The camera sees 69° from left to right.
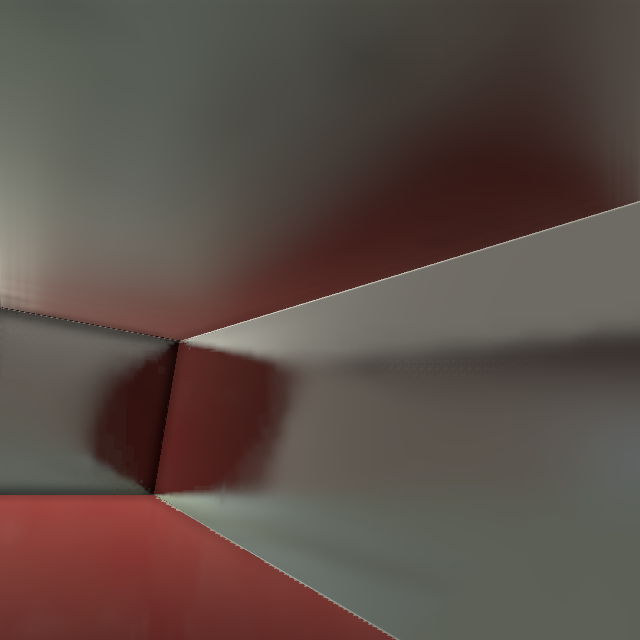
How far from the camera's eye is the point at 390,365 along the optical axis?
0.321 ft

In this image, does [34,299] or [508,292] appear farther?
[34,299]

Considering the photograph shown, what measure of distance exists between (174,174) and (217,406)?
0.112 meters

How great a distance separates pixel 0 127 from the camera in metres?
0.062

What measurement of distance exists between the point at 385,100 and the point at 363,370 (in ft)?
0.213

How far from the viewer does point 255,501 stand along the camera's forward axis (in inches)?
5.19

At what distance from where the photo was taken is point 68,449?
0.620 feet

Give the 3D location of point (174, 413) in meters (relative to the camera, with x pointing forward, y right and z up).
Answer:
(0.204, -0.064, -0.041)

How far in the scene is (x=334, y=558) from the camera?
3.92 inches

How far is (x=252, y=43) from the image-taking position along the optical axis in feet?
0.145

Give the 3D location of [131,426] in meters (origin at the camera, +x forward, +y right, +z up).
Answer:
(0.204, -0.083, -0.047)

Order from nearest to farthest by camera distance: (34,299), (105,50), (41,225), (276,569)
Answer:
(105,50), (41,225), (276,569), (34,299)

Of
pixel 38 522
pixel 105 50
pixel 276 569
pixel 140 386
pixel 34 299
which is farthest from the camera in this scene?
pixel 140 386

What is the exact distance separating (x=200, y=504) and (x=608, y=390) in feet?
0.457

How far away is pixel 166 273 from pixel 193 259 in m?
0.016

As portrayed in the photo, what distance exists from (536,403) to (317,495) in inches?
2.31

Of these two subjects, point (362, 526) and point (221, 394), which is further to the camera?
point (221, 394)

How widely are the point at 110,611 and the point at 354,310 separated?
77 millimetres

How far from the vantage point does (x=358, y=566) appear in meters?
0.093

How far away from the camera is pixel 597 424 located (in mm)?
62

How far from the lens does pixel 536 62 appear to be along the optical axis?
0.043 meters

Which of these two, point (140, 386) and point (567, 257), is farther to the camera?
point (140, 386)

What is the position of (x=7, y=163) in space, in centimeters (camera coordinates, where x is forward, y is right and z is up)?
(7.1, -4.8, 2.4)
